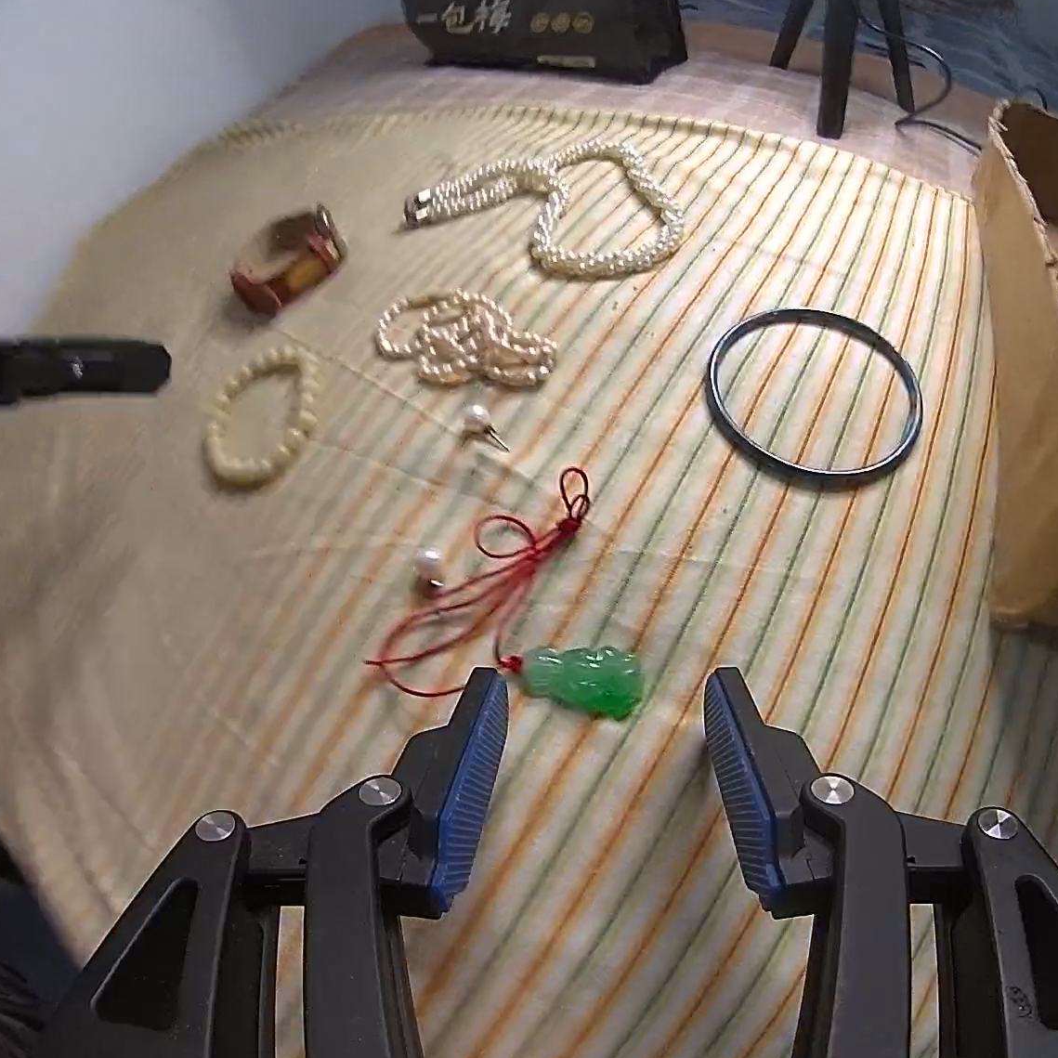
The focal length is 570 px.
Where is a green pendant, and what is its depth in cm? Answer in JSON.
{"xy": [599, 682], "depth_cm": 13.5}
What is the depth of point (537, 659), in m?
0.139
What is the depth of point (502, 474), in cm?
16.2
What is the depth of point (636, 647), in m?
0.138
